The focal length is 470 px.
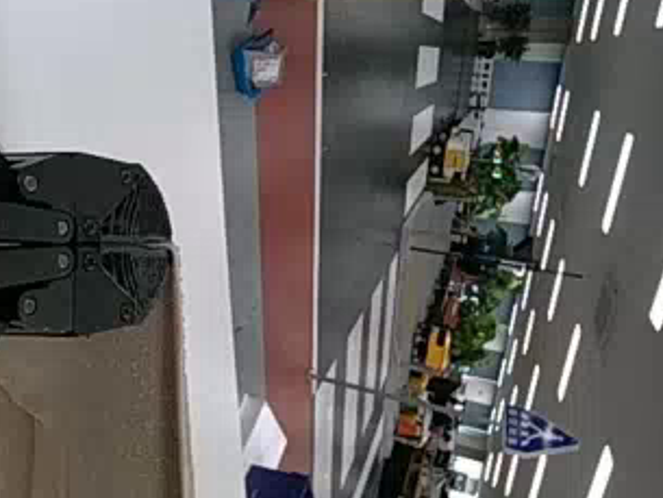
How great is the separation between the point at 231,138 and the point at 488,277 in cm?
1073.9

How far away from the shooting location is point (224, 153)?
2.178 meters

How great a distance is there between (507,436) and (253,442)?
1.855 m

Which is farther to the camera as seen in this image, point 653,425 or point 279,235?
point 653,425

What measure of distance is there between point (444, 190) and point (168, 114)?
8.576 metres

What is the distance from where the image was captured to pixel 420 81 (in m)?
6.647

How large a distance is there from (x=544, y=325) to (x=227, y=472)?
933.8 centimetres

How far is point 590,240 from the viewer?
22.236ft

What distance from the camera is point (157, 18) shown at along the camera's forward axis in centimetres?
51.6

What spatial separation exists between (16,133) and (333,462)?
17.553 ft

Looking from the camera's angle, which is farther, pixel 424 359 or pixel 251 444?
pixel 424 359

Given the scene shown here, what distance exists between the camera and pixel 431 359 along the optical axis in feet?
30.718

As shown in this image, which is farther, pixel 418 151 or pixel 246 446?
pixel 418 151

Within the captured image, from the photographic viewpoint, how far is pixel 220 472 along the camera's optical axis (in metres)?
0.840

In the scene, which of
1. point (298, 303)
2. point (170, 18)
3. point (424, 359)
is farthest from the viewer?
point (424, 359)

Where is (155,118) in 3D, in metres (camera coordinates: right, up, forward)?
(-0.204, 0.151, 0.540)

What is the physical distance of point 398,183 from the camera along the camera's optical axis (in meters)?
6.317

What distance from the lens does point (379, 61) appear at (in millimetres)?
4501

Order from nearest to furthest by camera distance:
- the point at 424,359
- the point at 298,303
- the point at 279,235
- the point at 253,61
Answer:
the point at 253,61 → the point at 279,235 → the point at 298,303 → the point at 424,359

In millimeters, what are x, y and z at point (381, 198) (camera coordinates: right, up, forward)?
(575, 579, 5442)

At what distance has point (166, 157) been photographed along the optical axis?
0.570 meters

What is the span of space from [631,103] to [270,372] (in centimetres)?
554.9

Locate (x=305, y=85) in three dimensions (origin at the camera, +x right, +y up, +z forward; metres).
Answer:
(-0.167, 1.038, 2.977)
